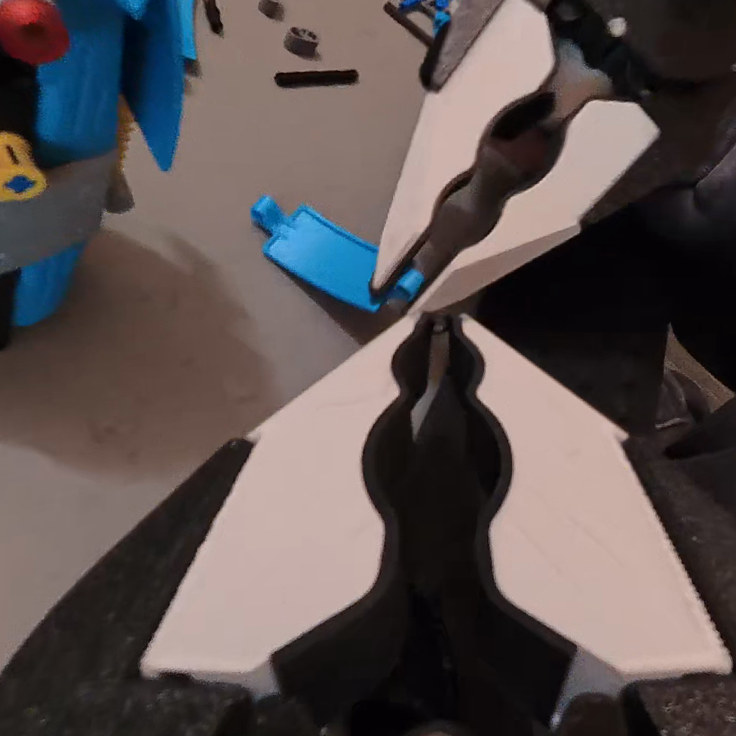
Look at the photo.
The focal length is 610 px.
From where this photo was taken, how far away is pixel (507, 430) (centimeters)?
9.5 cm

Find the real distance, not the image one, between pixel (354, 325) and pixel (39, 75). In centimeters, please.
13.8 cm

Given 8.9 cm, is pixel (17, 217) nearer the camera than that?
nope

